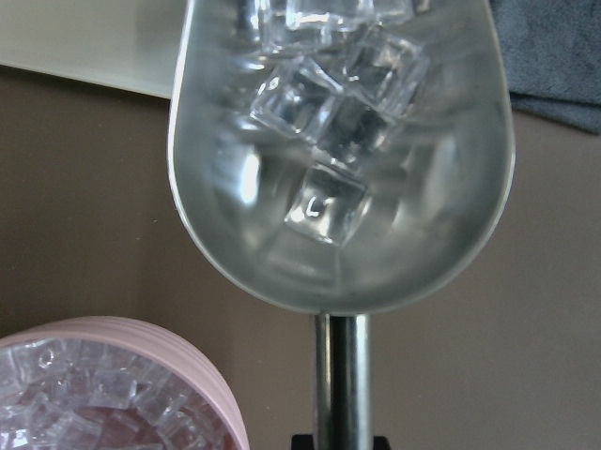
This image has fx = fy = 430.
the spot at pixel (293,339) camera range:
33 cm
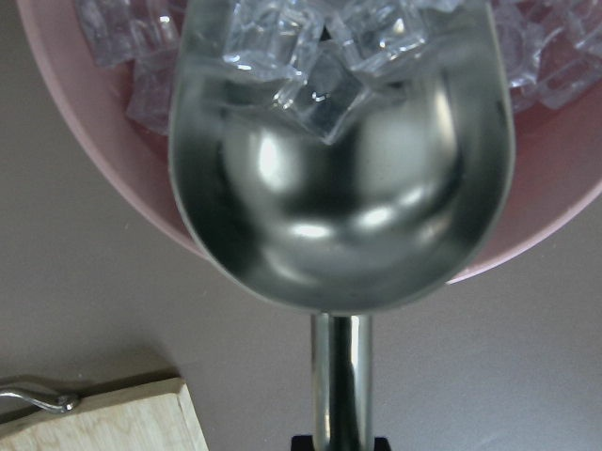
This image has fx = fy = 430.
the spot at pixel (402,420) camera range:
27 cm
